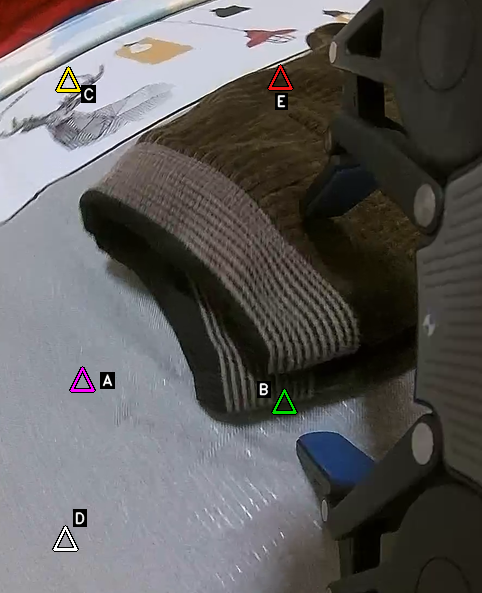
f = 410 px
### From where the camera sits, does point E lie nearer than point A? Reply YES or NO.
NO

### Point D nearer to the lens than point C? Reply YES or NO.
YES

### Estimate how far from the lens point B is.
16.5 cm

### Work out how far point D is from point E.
29.8 cm

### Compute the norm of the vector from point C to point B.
48.8 cm

